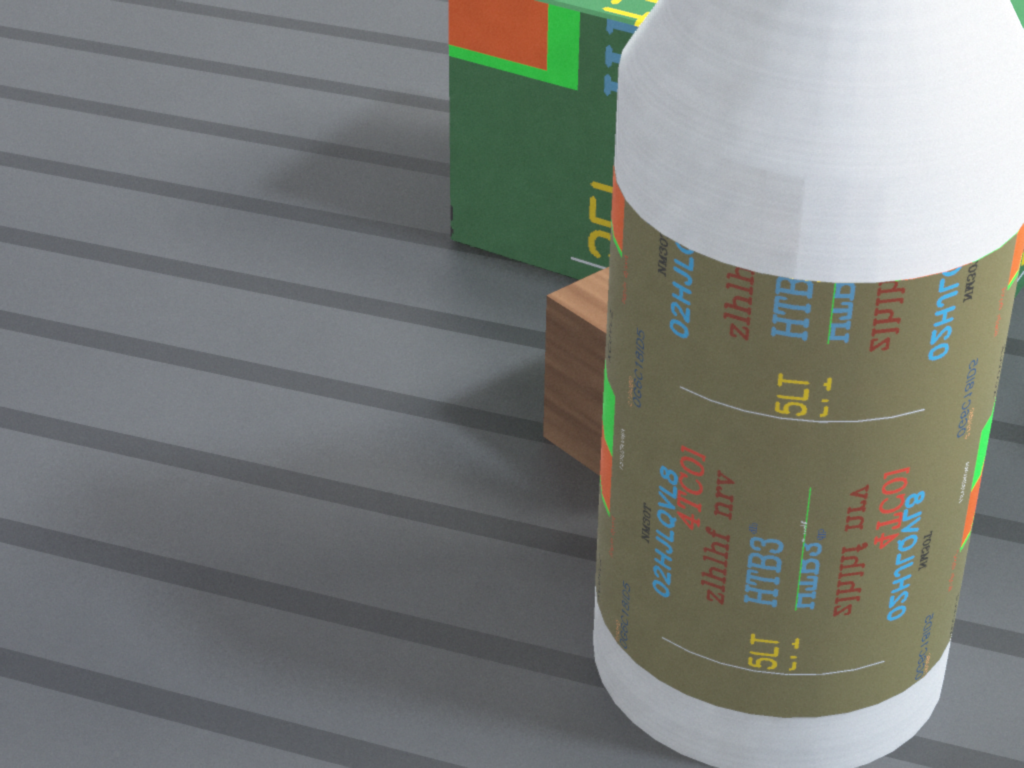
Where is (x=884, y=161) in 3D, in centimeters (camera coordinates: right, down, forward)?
(5.4, -3.2, 29.0)

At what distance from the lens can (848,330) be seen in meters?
0.305

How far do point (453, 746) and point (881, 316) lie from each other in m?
0.119

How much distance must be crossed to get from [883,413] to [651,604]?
6.1 centimetres

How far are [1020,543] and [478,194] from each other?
0.162m

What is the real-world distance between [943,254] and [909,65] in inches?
1.18

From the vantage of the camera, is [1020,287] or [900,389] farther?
[1020,287]

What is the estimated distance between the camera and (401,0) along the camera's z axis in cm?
63.0

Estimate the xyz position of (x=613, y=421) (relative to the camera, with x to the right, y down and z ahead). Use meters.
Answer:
(0.018, 0.006, 0.346)

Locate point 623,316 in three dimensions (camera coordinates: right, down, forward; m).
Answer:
(0.018, -0.011, 0.331)

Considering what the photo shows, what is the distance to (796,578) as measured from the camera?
0.334 m

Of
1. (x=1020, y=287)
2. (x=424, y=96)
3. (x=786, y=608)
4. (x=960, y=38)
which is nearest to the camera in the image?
(x=960, y=38)

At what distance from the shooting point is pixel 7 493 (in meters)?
0.426

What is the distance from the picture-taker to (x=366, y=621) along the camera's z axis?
394 mm

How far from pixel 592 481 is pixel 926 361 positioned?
0.428 ft

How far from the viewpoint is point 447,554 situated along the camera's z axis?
0.411 meters

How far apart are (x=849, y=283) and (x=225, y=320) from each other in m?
0.217

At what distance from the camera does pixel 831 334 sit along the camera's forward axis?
305mm

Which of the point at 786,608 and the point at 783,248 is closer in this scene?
the point at 783,248

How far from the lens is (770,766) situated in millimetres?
360

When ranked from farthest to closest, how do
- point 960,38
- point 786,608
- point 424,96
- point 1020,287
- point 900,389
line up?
point 424,96 > point 1020,287 > point 786,608 > point 900,389 > point 960,38

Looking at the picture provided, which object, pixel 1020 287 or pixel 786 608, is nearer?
pixel 786 608

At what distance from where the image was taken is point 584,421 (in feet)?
1.408
